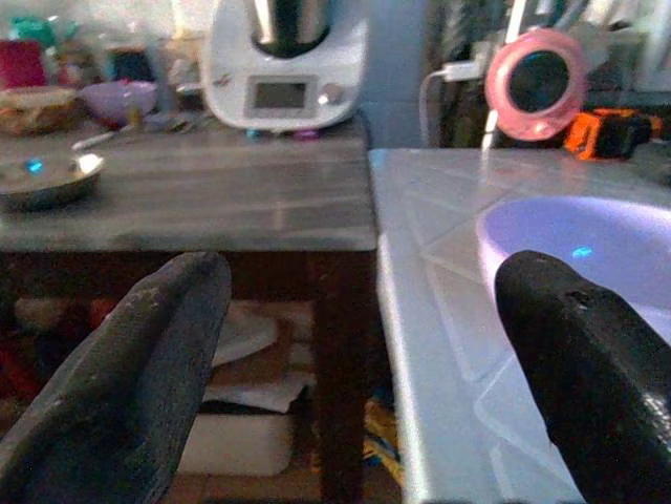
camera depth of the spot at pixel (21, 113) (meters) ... 0.74
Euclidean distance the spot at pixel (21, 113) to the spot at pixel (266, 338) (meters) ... 0.60
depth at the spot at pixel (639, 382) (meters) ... 0.06
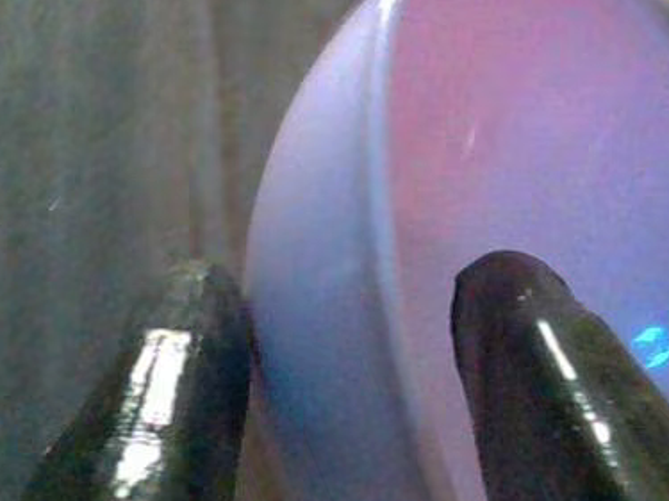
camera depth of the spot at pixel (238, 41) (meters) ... 0.17
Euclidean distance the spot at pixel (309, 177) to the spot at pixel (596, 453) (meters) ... 0.05
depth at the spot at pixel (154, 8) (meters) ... 0.16
